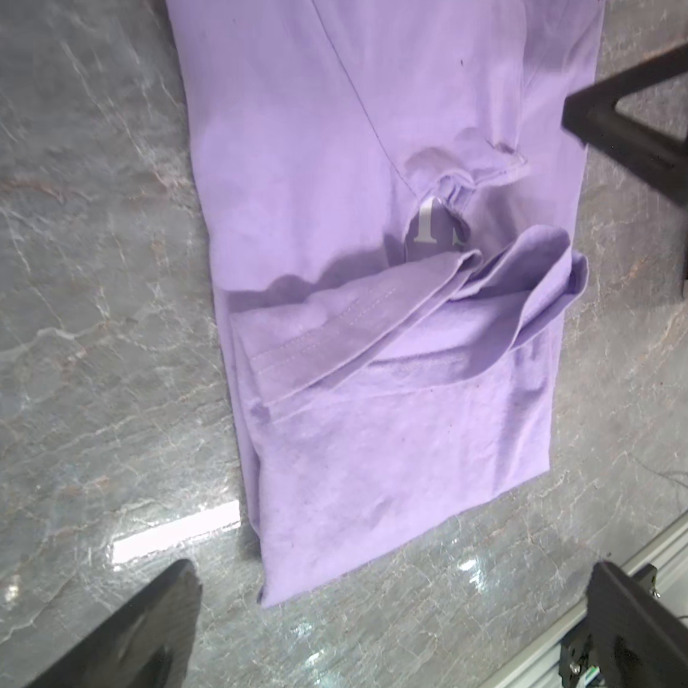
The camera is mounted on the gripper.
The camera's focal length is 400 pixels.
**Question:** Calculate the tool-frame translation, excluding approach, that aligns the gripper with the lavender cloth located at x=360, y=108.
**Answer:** Left: 0.014 metres; up: 0.101 metres

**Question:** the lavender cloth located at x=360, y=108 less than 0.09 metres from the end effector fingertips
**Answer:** No

